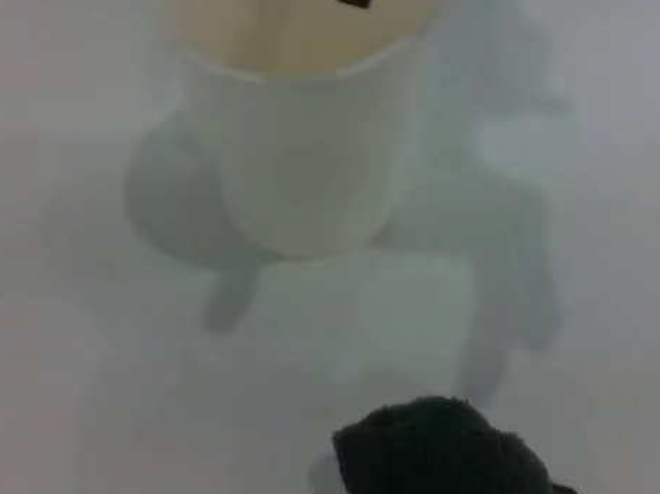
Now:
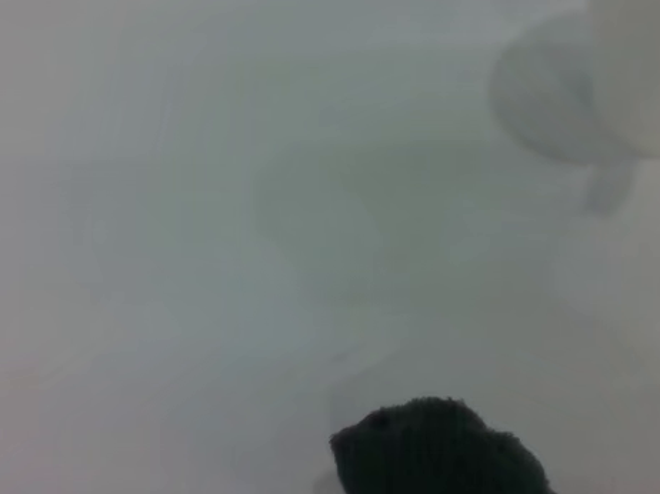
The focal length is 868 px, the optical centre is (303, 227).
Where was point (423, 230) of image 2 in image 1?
[43, 350]
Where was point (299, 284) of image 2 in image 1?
out of view
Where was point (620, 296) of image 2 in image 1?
[248, 414]
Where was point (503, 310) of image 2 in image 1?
[123, 442]
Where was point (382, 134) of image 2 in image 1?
[7, 235]
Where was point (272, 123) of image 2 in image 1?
out of view
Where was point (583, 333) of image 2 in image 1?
[206, 462]
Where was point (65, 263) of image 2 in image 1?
out of view
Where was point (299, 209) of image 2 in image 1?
out of view
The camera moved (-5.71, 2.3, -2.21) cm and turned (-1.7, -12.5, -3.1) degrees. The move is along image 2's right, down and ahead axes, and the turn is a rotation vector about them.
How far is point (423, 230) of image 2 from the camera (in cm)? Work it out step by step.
In image 1: (43, 350)
Lens distortion: small
Without the rotation = (43, 350) rotated by (1.7, 12.5, 3.1) degrees = (235, 311)
Parallax in x = 235 - 423 = -188 px
Pixels from centre = 235 - 303 = -68 px
Depth = (focal length * move right - pixels from centre * move ahead) / parallax = (868 * (-5.71) - (-68) * (-2.21)) / (-188) = (-4956.28 - 150.28) / (-188) = -5106.56 / (-188) = 27.2 cm
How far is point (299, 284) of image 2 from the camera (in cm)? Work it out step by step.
In image 1: out of view, so can't triangulate
Estimated depth: about 27.1 cm
